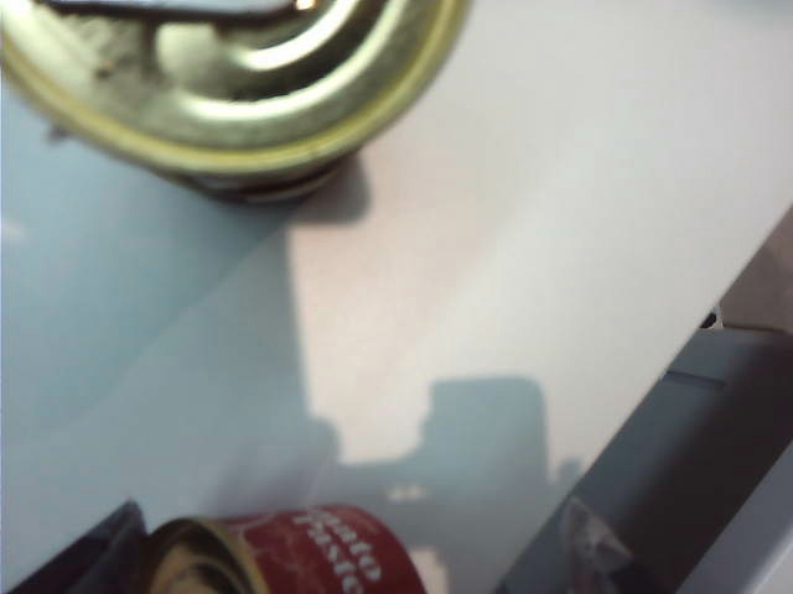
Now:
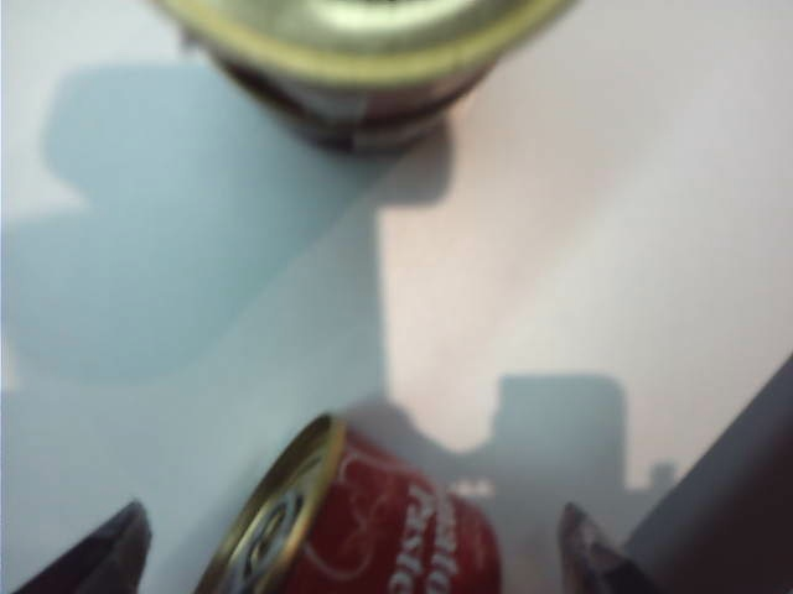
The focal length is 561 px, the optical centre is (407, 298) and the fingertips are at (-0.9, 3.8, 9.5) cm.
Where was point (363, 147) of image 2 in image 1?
[257, 203]
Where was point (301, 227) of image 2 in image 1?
[202, 273]
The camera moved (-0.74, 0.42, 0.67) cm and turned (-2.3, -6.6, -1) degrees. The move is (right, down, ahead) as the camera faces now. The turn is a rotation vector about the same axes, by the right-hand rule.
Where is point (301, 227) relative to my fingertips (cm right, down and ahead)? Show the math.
In image 1: (202, 273)
Lens distortion: small
With the camera's turn undone = (202, 273) rotated by (2.3, 6.6, 1) degrees = (273, 249)
Parallax in x = 273 - 301 = -28 px
Pixels from centre = 273 - 407 = -134 px
Depth = (focal length * move right - pixels from centre * move ahead) / parallax = (561 * (-0.74) - (-134) * 0.67) / (-28) = (-415.14 - (-89.78)) / (-28) = -325.36 / (-28) = 11.6 cm
Right of the camera = (x - centre x) * depth / focal length = (301 - 407) * 11.6 / 561 = -2.2 cm
Down from the camera = (y - centre y) * depth / focal length = (227 - 298) * 11.6 / 561 = -1.5 cm
From the fingertips = (right, down, depth) - fingertips = (-2.2, -1.5, 11.6) - (-0.9, 3.8, 9.5) = (-1.3, -5.3, 2.1) cm
Between the fingers? no
